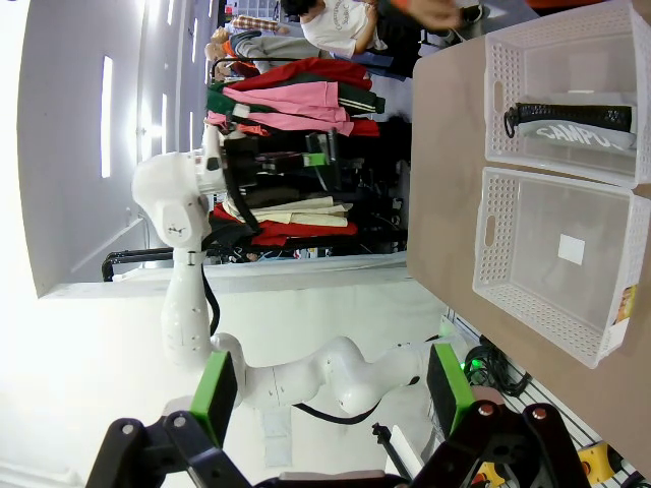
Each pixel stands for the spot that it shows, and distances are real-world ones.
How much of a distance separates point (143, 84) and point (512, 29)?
4.134 meters

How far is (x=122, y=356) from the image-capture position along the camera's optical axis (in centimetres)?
184.4

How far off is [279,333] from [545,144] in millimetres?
1750

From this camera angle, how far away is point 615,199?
0.369 metres

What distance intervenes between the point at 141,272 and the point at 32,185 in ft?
3.079

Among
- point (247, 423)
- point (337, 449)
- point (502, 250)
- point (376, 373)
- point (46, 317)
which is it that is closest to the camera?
point (502, 250)

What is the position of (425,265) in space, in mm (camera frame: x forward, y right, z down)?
(928, 254, 44)

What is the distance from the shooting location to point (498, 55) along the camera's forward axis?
490 mm

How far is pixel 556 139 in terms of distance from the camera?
441 millimetres

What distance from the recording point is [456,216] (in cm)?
77.7

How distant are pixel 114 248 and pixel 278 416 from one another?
6.865 feet

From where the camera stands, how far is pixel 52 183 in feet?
6.011

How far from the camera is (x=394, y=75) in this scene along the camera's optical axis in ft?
7.637

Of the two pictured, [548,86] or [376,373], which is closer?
[548,86]

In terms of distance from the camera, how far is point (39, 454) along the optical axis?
1.857 meters

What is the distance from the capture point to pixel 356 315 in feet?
6.803

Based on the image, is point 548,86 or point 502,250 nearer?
point 548,86

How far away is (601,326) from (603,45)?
1.254ft

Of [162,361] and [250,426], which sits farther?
[250,426]

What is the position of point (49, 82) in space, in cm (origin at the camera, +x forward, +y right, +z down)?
(161.5, -168.7, -100.7)

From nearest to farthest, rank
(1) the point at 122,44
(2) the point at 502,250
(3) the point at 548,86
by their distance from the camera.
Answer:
(3) the point at 548,86
(2) the point at 502,250
(1) the point at 122,44

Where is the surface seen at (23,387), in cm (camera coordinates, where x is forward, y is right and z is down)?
(171.8, -201.4, 92.4)

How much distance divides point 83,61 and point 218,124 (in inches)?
55.18
